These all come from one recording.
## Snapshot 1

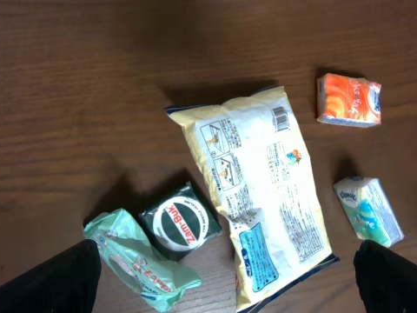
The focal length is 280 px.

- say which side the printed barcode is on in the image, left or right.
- right
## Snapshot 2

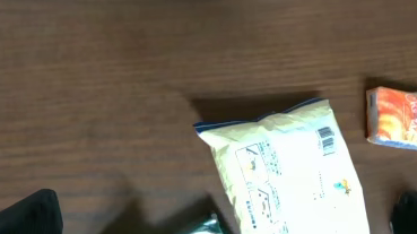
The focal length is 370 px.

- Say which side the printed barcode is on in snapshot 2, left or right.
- right
